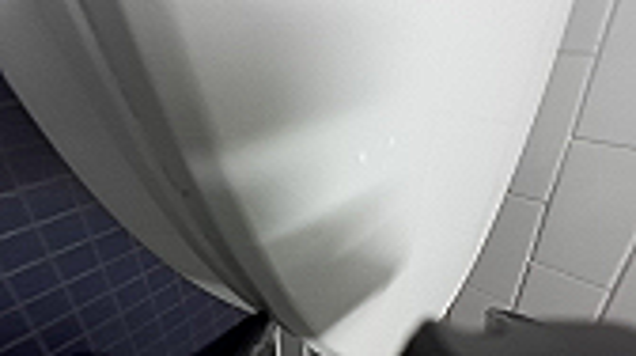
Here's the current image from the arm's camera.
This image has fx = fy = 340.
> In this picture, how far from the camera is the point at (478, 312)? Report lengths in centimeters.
Estimated at 49.1 cm.
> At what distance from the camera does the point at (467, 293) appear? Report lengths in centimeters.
Roughly 49.3 cm.
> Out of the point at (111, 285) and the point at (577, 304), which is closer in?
The point at (577, 304) sits closer.
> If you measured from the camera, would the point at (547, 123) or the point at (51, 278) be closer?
The point at (547, 123), I think.
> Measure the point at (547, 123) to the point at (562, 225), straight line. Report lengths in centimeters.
The distance is about 11.7 cm.
